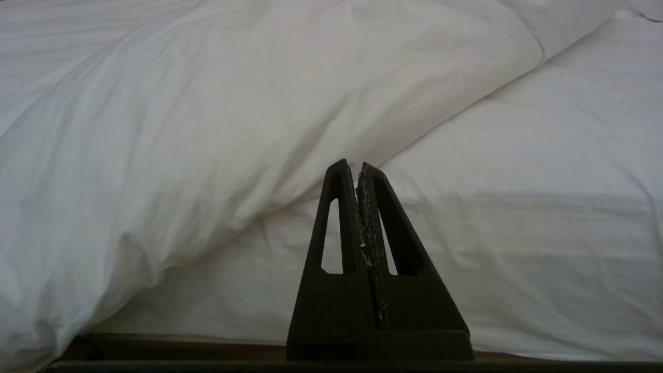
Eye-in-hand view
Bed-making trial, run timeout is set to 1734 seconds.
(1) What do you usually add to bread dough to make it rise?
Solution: Yeast
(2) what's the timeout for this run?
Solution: The timeout is 1734 seconds.
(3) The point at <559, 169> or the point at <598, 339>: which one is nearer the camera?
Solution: Between the point at <598, 339> and the point at <559, 169>, the nearer to the camera turns out to be the point at <559, 169>.
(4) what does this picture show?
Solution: A dark robot gripper in front of a bed made up with wrinkled white bedding.
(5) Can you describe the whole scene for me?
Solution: The wrist camera looks at a bed with white bedding, with a rumpled cover lying diagonally over a flatter white sheet. The robot's dark gripper fingers point up from the bottom of the frame with their tips almost together. A dark edge runs along the bottom of the view.
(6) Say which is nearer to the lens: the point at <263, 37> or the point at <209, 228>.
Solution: In the comparison between the point at <263, 37> and the point at <209, 228>, the closer to the camera is the point at <209, 228>.
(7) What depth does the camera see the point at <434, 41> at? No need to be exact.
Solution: The point at <434, 41> sits 34 centimetres from the camera.
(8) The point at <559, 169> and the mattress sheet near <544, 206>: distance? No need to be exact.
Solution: In the real scene, the point at <559, 169> and the mattress sheet near <544, 206> are separated by 4 centimetres, point to point.
